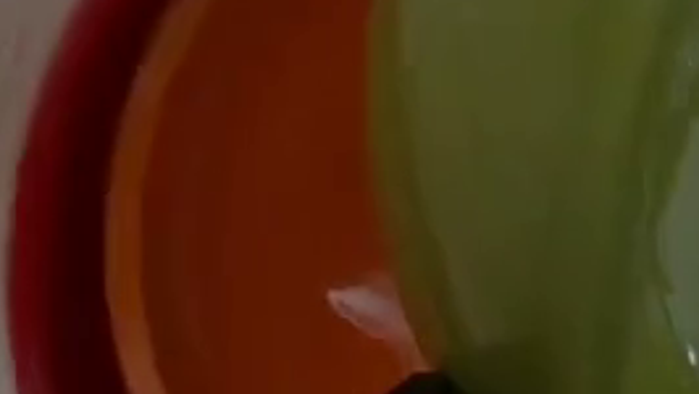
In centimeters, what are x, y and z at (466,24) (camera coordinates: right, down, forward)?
(1.3, -1.9, 9.7)

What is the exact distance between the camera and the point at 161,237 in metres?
0.213

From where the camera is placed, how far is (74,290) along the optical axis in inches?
8.02

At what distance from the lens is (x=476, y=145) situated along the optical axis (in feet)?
0.317

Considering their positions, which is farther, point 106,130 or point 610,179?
point 106,130

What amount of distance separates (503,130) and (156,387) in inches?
5.47

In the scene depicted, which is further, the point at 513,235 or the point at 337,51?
the point at 337,51

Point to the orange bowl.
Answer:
[245, 298]

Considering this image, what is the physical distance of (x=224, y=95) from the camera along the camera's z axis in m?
0.221

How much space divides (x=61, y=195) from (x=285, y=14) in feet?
0.227

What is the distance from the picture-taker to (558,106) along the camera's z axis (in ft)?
0.284

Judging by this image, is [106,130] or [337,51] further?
[337,51]

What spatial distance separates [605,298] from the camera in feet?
0.281

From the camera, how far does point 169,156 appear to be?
0.696 feet

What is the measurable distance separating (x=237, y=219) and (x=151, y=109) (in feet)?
0.122

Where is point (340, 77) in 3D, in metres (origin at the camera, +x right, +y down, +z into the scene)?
(-0.001, -0.032, 0.238)

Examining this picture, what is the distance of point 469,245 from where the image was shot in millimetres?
99
